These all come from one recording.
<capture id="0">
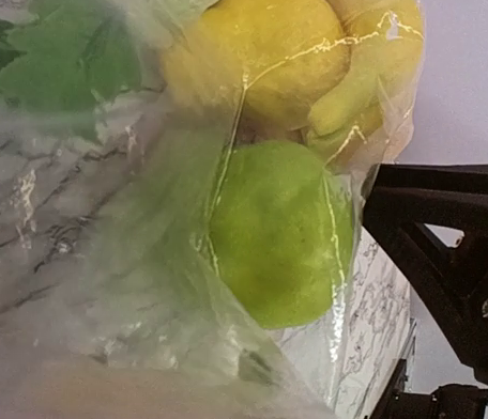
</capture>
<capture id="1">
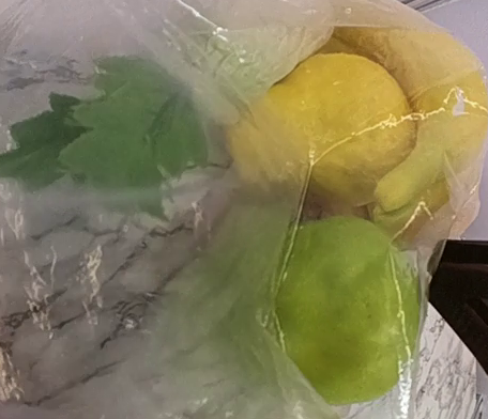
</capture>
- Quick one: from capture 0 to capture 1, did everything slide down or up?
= down
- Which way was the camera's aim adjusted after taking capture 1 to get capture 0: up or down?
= down
